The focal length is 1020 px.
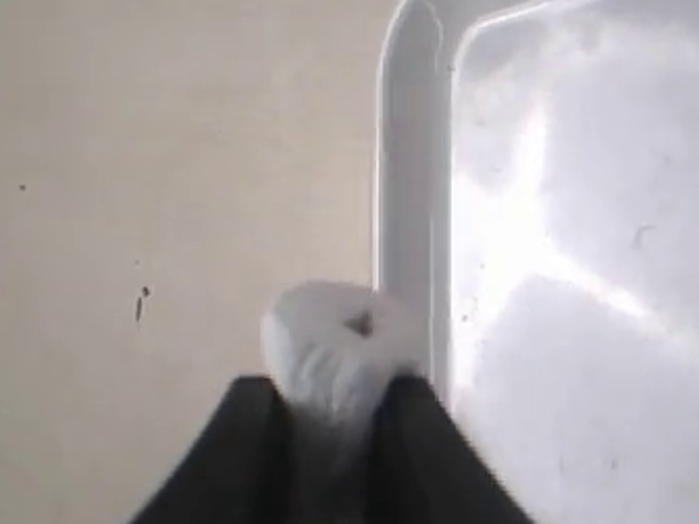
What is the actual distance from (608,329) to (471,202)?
48mm

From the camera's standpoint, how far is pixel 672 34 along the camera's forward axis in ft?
0.628

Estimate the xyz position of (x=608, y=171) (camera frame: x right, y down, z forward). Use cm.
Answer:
(5.1, -1.8, 20.3)

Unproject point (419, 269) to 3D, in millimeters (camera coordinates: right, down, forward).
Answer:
(17, 2, 246)

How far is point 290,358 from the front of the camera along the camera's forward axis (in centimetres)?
11.4

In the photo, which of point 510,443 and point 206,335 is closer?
point 510,443

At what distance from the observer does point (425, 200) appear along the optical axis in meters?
0.246

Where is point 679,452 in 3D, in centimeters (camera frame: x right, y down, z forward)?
(5.9, 3.4, 19.0)

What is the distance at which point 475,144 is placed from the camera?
0.235m

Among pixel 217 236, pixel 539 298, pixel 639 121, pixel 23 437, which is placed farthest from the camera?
pixel 23 437

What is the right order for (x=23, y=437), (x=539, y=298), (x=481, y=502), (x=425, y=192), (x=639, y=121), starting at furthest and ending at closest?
(x=23, y=437) > (x=425, y=192) > (x=539, y=298) > (x=639, y=121) > (x=481, y=502)

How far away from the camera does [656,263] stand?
194 mm

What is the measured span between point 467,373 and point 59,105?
0.952ft

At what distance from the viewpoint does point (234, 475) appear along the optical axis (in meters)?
0.093

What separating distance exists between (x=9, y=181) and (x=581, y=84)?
0.370m

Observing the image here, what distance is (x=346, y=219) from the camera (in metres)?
0.278

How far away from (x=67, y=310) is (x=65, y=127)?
8.2cm

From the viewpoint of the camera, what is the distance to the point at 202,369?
34.0 centimetres

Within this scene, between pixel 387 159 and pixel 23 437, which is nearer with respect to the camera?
pixel 387 159

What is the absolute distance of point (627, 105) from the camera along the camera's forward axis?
20.0cm

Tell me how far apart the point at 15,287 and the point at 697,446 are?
0.378 metres

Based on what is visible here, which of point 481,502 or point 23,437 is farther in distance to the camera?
point 23,437
